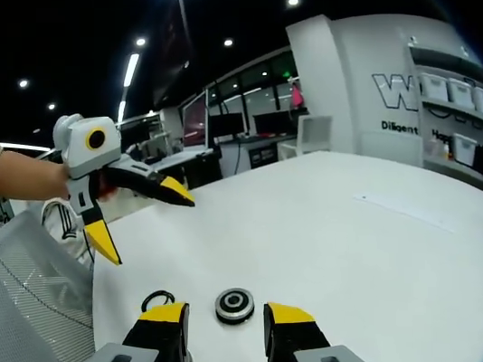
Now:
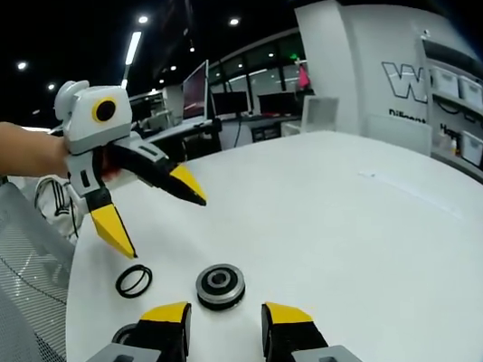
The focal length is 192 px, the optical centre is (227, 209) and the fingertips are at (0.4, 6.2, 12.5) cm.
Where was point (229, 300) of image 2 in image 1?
[241, 317]
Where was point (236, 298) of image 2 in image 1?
[246, 315]
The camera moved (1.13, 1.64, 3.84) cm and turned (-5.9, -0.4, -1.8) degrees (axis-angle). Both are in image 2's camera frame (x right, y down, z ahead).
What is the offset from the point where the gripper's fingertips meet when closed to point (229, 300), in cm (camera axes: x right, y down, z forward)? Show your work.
Match in image 1: (241, 317)
Lens distortion: too large to triangulate
Depth ~ 14.0 cm
Right of the camera ~ 0.2 cm
Down from the camera ~ 7.3 cm
Offset = (right, down, depth) - fingertips = (0.2, 7.3, 14.0) - (0.4, 6.2, 12.5) = (-0.2, 1.1, 1.5) cm
Is that point where the fingertips would close? maybe
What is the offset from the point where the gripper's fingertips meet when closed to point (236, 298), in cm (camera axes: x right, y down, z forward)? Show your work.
Match in image 1: (246, 315)
Lens distortion: too large to triangulate
Depth ~ 14.2 cm
Right of the camera ~ 0.7 cm
Down from the camera ~ 7.1 cm
Offset = (right, down, depth) - fingertips = (0.7, 7.1, 14.2) - (0.4, 6.2, 12.5) = (0.3, 0.9, 1.7) cm
Is that point where the fingertips would close? no
